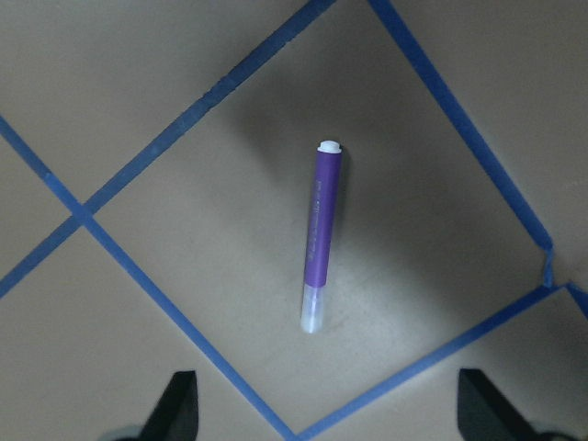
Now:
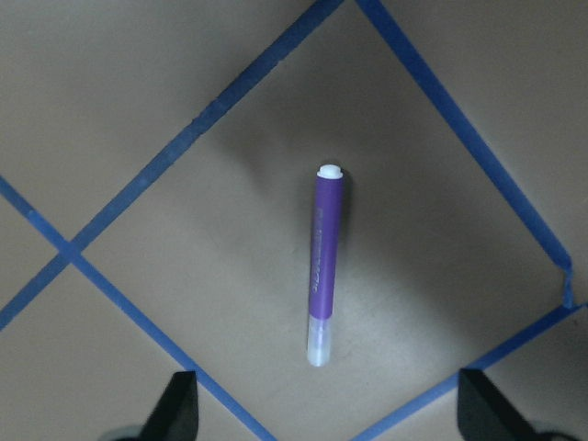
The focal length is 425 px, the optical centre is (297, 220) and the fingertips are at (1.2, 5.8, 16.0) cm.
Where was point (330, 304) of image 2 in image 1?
[324, 274]
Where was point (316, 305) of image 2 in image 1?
[311, 273]
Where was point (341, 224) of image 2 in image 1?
[338, 199]
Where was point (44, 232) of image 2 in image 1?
[59, 195]
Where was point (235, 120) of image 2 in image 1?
[244, 96]
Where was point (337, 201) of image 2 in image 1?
[335, 175]
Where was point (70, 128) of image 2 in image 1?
[88, 96]
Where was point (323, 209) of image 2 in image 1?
[322, 181]
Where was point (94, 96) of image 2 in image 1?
[112, 67]
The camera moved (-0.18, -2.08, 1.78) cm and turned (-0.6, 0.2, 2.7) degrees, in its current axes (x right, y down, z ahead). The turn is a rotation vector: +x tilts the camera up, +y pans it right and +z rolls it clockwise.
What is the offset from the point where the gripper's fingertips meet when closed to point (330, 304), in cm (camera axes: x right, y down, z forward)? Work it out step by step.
Match in image 1: (324, 274)
Lens distortion: small
With the camera's turn undone = (324, 274) rotated by (0.6, -0.2, -2.7) degrees = (325, 268)
Parallax in y = 268 - 304 = -36 px
Pixels from centre = 268 - 220 = 48 px
Depth = (focal length * move down - pixels from centre * move ahead) / parallax = (425 * (-2.08) - 48 * 1.78) / (-36) = (-884 - 85.44) / (-36) = -969.44 / (-36) = 26.9 cm
Right of the camera = (x - centre x) * depth / focal length = (330 - 297) * 26.9 / 425 = 2.1 cm
Down from the camera = (y - centre y) * depth / focal length = (304 - 220) * 26.9 / 425 = 5.3 cm
Offset = (right, down, depth) - fingertips = (2.1, 5.3, 26.9) - (1.2, 5.8, 16.0) = (0.9, -0.5, 10.9) cm
Between the fingers? no
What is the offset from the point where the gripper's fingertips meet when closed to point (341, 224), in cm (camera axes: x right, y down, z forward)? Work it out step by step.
Match in image 1: (338, 199)
Lens distortion: small
With the camera's turn undone = (338, 199) rotated by (0.6, -0.2, -2.7) degrees = (335, 193)
Parallax in y = 193 - 224 = -31 px
Pixels from centre = 193 - 220 = -27 px
Depth = (focal length * move down - pixels from centre * move ahead) / parallax = (425 * (-2.08) - (-27) * 1.78) / (-31) = (-884 - (-48.06)) / (-31) = -835.94 / (-31) = 27.0 cm
Right of the camera = (x - centre x) * depth / focal length = (341 - 297) * 27.0 / 425 = 2.8 cm
Down from the camera = (y - centre y) * depth / focal length = (224 - 220) * 27.0 / 425 = 0.3 cm
Offset = (right, down, depth) - fingertips = (2.8, 0.3, 27.0) - (1.2, 5.8, 16.0) = (1.6, -5.5, 11.0) cm
Between the fingers? no
